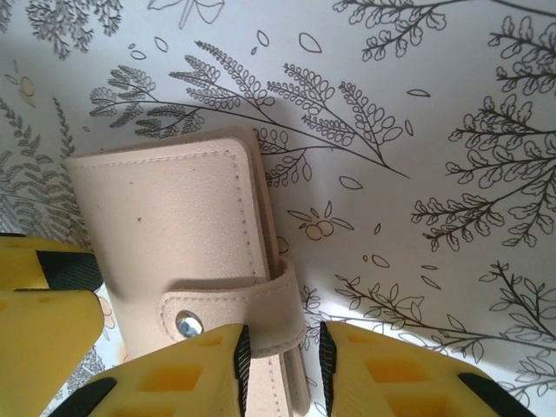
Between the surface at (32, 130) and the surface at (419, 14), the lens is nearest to the surface at (419, 14).
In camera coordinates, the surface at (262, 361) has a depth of 103 mm.
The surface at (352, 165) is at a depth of 89 mm.
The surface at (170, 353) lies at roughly 72 mm from the camera.
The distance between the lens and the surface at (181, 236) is 96 mm.
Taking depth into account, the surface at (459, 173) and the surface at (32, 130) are 161 mm apart.
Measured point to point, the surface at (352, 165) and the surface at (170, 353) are 62 mm apart.
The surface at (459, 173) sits 79 mm from the camera.
